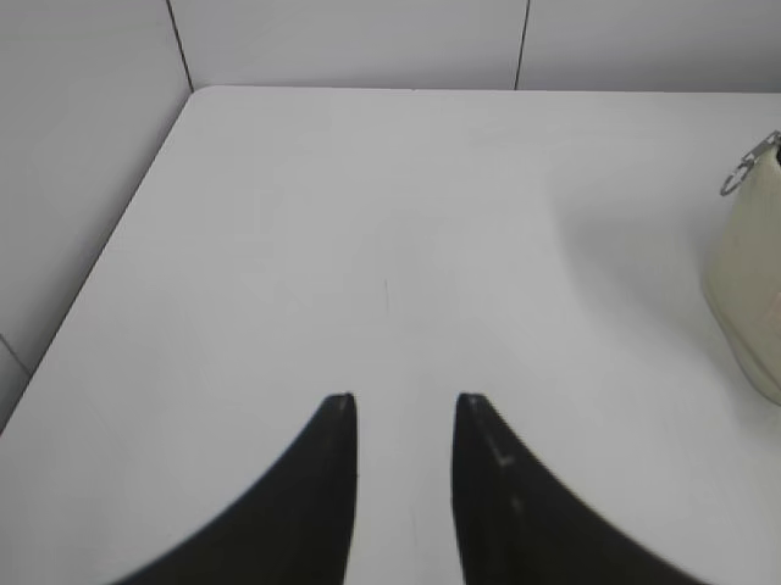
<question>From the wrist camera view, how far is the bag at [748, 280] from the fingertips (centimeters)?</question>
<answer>36.7cm</answer>
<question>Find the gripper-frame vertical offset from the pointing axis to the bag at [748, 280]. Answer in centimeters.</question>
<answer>down: 7.3cm</answer>
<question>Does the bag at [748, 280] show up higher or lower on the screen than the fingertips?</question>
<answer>higher</answer>
